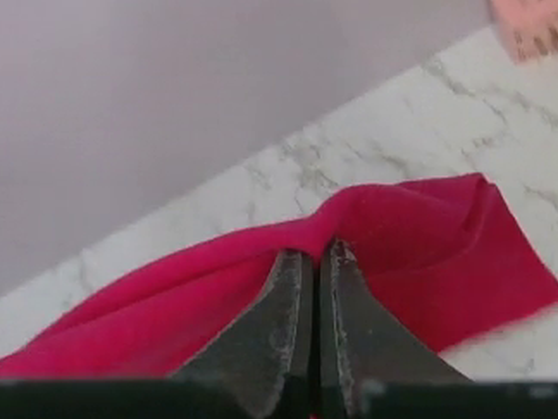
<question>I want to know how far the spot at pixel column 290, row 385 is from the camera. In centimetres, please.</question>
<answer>Roughly 7.6 cm.</answer>
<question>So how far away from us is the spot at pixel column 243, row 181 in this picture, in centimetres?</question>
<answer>Roughly 68.7 cm.</answer>
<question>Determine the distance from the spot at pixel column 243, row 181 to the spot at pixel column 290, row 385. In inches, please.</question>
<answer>Roughly 24.2 in.</answer>
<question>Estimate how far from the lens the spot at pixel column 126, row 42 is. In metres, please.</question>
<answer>Roughly 0.523 m.</answer>
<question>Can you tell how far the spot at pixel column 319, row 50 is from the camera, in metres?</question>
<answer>Roughly 0.594 m.</answer>
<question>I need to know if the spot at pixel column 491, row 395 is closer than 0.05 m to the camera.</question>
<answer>Yes.</answer>
